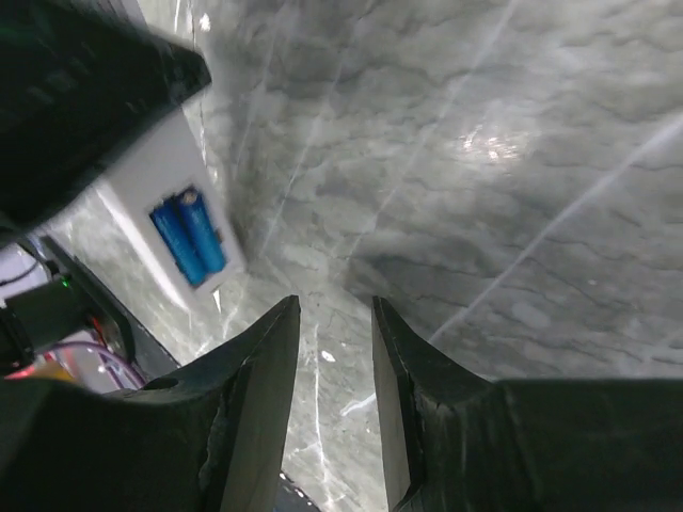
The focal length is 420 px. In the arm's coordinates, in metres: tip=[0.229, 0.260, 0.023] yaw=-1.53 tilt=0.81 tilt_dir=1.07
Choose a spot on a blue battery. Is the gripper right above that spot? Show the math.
Blue battery: at (169, 226)
Spot straight below the gripper: (356, 292)
Error right in the picture ~ -0.059 m
Error up in the picture ~ 0.022 m
Picture right, in the arm's axes = (cos(yaw), sin(yaw)) = (cos(-1.53), sin(-1.53)) = (0.041, -0.999)
Picture up, in the arm's axes = (-sin(yaw), cos(yaw)) = (0.999, 0.041)
Move = error right * picture right + error up * picture up = -0.059 * (0.041, -0.999) + 0.022 * (0.999, 0.041) = (0.020, 0.060) m
Target = tip + move = (0.229, 0.260) + (0.020, 0.060) = (0.249, 0.320) m
Length of the move = sqrt(0.020**2 + 0.060**2) = 0.063 m
Lined up (within 0.02 m)? 0.063 >= 0.02, so no
